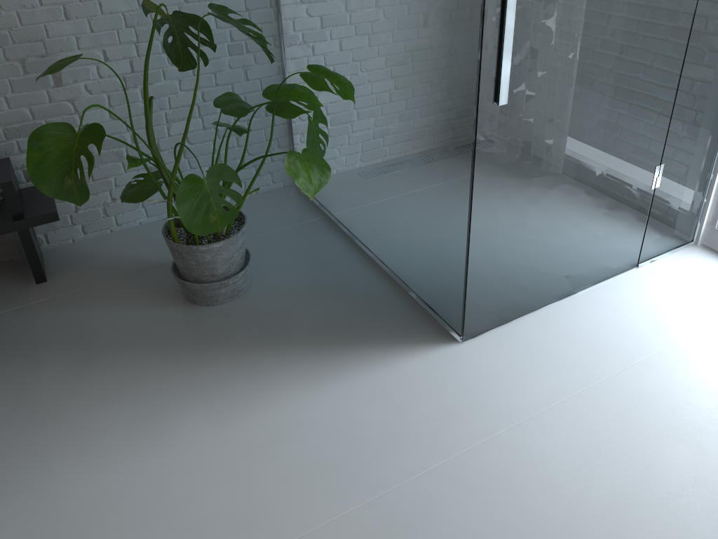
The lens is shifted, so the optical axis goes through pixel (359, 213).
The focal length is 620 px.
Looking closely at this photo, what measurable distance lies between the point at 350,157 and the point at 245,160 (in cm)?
70

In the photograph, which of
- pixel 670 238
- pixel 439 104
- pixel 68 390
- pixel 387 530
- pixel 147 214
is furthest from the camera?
pixel 147 214

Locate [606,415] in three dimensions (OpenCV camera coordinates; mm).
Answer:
(716, 581, 1793)

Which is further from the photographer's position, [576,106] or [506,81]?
[576,106]

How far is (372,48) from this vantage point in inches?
82.2

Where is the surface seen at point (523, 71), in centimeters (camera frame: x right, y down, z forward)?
(45, -39, 169)

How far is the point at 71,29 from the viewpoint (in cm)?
238

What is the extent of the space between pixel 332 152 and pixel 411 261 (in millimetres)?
657

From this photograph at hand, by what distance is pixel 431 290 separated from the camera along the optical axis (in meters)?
2.17

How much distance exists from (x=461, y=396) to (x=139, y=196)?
4.25ft

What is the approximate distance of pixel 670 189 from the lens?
230cm

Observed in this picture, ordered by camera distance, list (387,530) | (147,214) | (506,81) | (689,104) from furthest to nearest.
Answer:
1. (147,214)
2. (689,104)
3. (506,81)
4. (387,530)

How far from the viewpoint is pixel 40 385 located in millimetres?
1975

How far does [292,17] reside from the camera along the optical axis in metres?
2.63

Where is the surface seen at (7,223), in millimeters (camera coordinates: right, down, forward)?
(-1291, 34, 2274)

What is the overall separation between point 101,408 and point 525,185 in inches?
57.5

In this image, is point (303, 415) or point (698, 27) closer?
point (303, 415)

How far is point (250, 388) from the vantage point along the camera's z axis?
1934 millimetres

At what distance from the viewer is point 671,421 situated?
5.79 ft

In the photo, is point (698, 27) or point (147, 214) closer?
point (698, 27)

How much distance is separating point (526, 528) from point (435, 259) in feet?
2.81

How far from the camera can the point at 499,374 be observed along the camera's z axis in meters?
1.95

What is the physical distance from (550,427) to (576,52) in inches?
42.0
